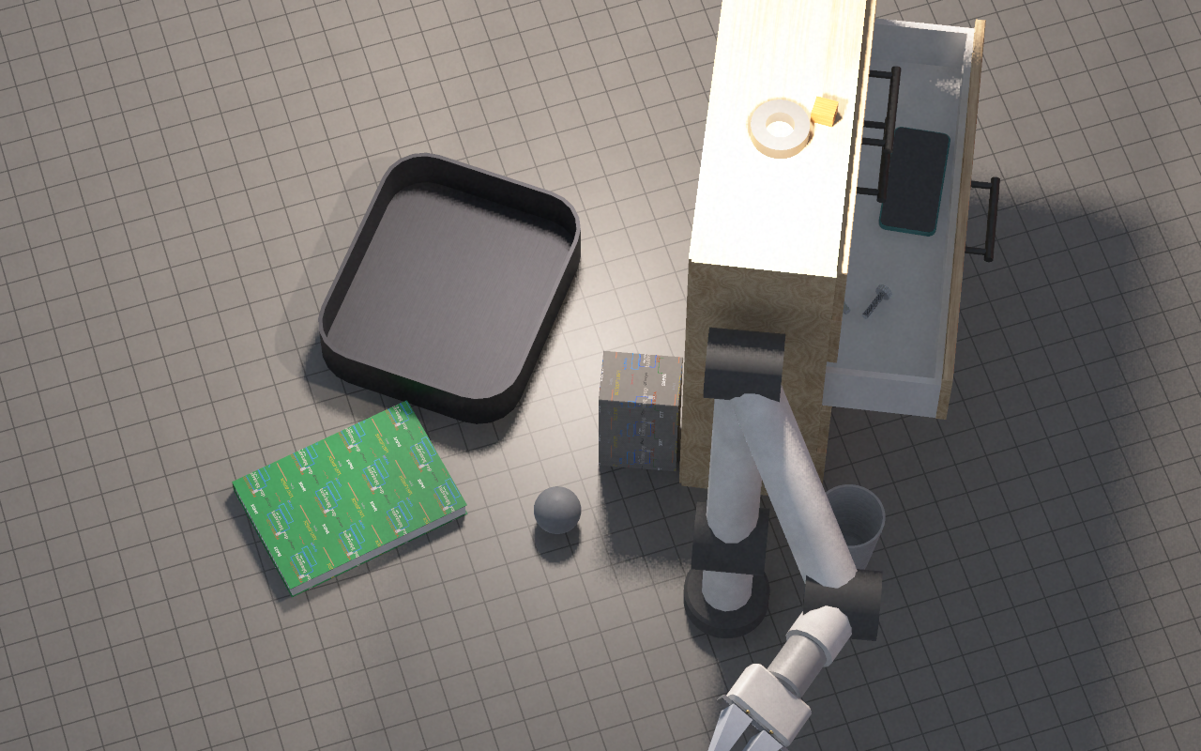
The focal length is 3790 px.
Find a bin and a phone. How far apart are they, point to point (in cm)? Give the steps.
Bin: at (450, 287), depth ~ 468.4 cm
Phone: at (915, 181), depth ~ 448.9 cm
Difference across the image ~ 57.0 cm
Depth difference = 468.4 - 448.9 = 19.5 cm
Distance = sqrt(difference across the image**2 + depth difference**2) = sqrt(57.0**2 + 19.5**2) = 60.2 cm
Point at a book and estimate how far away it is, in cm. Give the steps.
Position in the image: (349, 498)
Edges: (261, 540), (438, 455)
Size in the image = sqrt((438 - 261)**2 + (540 - 455)**2) = 196 px
True size ~ 23.5 cm
Distance from the camera = focal length * true size / size in the image = 3790 * 23.5 / 196 = 454.4 cm
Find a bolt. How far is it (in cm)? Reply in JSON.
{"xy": [881, 295], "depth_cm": 441.1}
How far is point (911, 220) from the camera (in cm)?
446.4
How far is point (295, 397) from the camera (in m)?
4.616
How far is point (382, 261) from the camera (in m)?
4.702
